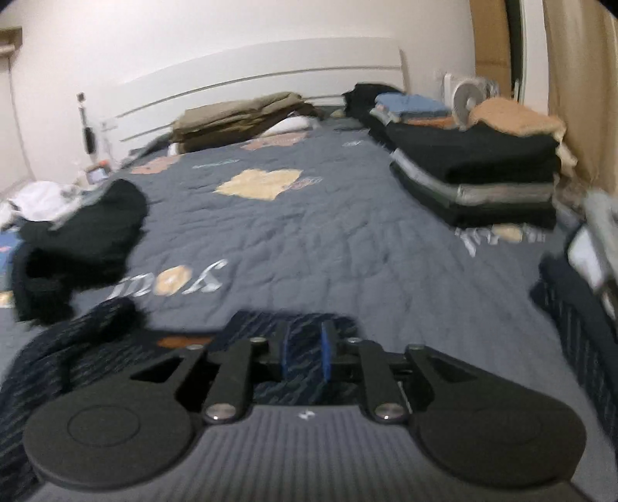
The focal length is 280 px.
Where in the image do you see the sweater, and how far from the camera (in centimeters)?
(89, 348), 25.3 centimeters

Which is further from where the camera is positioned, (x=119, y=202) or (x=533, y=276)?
(x=119, y=202)

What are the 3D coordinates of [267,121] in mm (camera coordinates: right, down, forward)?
(-175, -624, 1181)

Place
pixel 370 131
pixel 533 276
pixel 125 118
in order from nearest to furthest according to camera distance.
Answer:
1. pixel 533 276
2. pixel 370 131
3. pixel 125 118

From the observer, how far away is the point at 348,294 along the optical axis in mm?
326

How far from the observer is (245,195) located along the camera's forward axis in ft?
2.088

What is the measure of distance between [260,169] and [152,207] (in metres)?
0.319

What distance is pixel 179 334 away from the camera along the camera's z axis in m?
0.301

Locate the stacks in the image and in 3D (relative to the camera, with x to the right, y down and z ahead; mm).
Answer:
(475, 170), at (259, -137, 370)

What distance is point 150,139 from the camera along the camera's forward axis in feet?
4.597

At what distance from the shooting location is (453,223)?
0.403m

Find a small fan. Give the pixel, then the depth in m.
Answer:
[467,102], 1.155 m

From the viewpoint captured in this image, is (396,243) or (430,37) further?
(430,37)

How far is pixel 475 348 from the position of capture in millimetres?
233

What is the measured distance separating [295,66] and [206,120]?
578 millimetres

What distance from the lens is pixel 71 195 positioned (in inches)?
35.66

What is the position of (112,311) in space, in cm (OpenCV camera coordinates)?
(-23.3, 6.3, 28.7)

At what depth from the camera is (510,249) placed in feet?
1.135

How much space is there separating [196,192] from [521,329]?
29.19 inches

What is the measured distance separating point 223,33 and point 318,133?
85.7 cm
